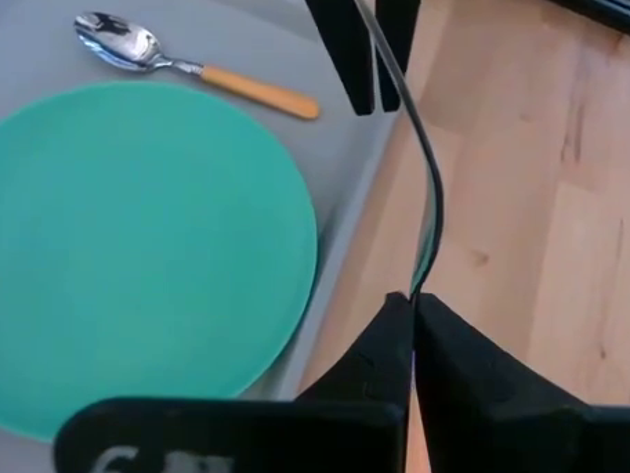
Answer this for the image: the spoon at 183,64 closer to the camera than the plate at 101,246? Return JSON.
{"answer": false}
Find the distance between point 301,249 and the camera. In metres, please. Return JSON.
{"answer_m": 0.32}
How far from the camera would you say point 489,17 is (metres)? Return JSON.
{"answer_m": 0.44}
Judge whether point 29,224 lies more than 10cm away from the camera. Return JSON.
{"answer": true}
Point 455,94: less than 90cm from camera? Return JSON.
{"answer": true}
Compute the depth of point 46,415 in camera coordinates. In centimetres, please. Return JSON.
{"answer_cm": 28}
